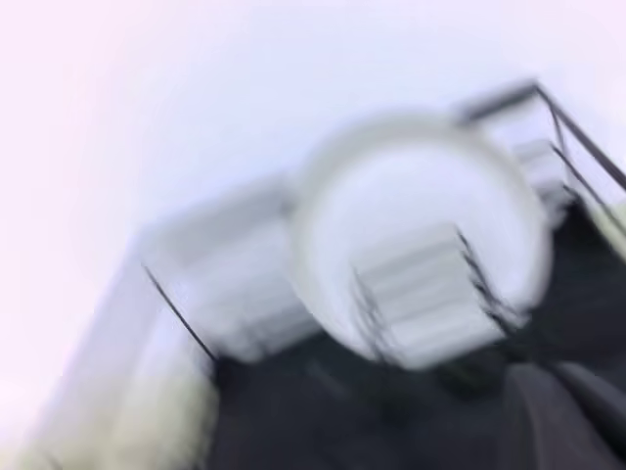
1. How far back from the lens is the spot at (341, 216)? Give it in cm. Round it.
It's roughly 45 centimetres from the lens.
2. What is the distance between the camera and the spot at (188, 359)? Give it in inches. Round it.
About 24 inches from the camera.
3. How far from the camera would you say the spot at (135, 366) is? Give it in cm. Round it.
That's 67 centimetres.
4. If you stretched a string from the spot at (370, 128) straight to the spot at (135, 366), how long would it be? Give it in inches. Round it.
They're about 16 inches apart.
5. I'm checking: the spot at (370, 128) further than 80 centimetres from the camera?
no
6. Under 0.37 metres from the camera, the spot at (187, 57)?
no
